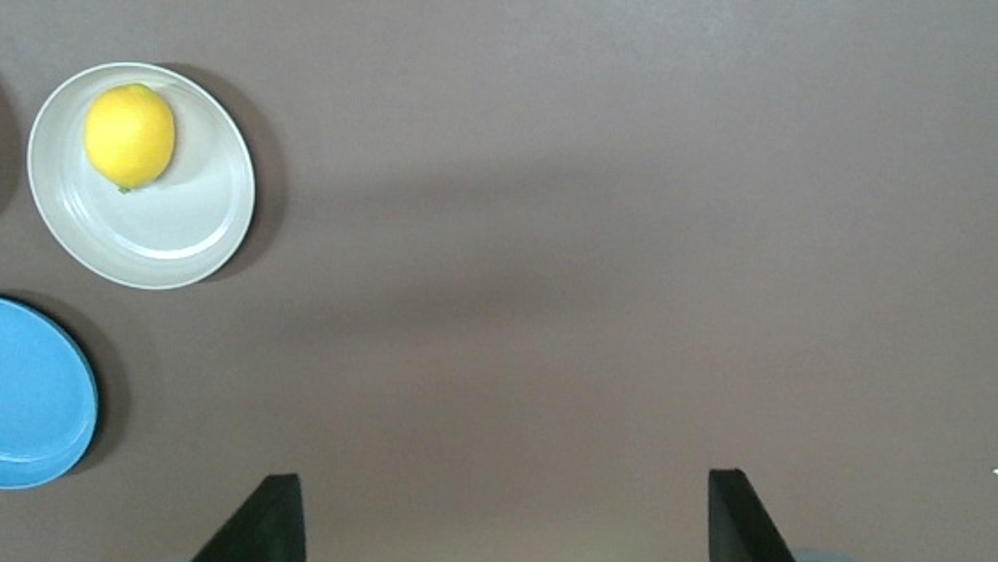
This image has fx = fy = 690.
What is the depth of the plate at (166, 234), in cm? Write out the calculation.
Physical span ≈ 19.7 cm
Opposite edges: (56, 90), (226, 260)
Span in the image = √((226 - 56)² + (260 - 90)²) = 240 px
Distance from the camera = focal length × physical span / span in the image = 690 × 19.7 / 240 = 56.6 cm
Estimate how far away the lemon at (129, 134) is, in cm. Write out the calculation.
Physical span ≈ 7.8 cm
Opposite edges: (114, 89), (146, 183)
Span in the image = √((146 - 114)² + (183 - 89)²) = 99 px
Distance from the camera = focal length × physical span / span in the image = 690 × 7.8 / 99 = 54.4 cm
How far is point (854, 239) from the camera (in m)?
0.607
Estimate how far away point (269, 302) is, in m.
0.637
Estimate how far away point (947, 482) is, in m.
0.656
